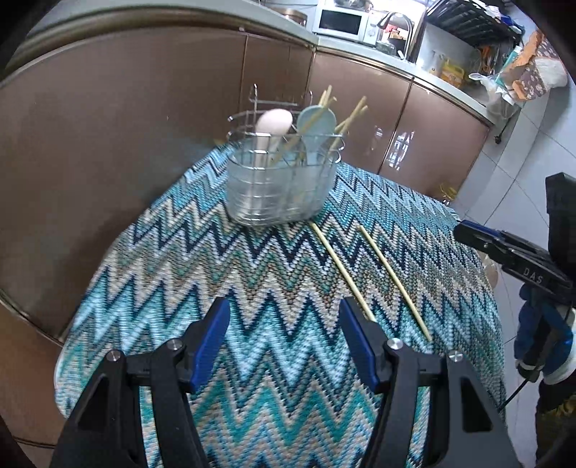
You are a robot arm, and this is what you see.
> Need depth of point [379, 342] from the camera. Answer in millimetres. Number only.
78
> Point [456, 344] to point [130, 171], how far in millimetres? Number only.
500
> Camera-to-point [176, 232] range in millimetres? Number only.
264
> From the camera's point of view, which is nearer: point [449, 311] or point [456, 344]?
point [456, 344]
